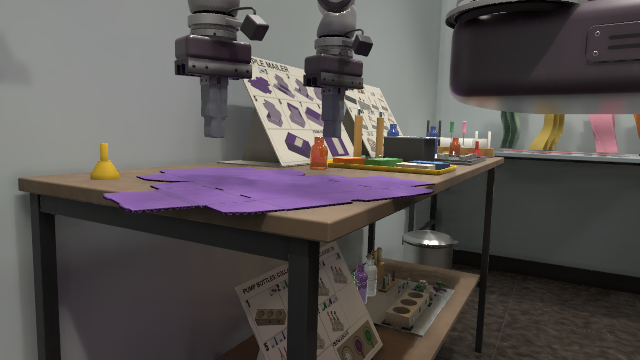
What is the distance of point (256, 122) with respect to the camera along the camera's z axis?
3.591 ft

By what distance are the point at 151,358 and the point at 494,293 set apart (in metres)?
2.016

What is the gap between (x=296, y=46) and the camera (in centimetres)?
138.5

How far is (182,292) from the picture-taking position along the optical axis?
1038mm

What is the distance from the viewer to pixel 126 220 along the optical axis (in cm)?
58.1

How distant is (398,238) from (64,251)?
1922 millimetres

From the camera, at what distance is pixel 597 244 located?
8.428ft

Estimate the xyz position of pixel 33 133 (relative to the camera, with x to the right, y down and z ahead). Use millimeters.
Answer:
(-474, -77, 716)

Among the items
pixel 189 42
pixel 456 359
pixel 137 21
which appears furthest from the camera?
pixel 456 359

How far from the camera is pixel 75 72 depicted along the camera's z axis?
2.525 feet

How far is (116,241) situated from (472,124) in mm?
2482

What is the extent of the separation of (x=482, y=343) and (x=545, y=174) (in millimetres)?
1346

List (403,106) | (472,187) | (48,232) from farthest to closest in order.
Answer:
(472,187), (403,106), (48,232)

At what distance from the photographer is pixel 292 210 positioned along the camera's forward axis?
0.469 m

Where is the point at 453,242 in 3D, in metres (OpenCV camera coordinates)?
(0.656, 0.307, 2.129)

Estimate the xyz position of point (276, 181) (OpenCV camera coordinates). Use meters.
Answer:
(-0.070, 0.002, 0.702)

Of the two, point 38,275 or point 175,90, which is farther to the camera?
point 175,90

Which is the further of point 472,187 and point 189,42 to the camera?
point 472,187

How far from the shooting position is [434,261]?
208.3 cm

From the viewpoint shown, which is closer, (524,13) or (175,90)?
(524,13)

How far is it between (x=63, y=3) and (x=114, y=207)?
0.404 m

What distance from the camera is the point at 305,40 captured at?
142.9 cm

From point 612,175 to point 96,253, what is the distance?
270.3 centimetres
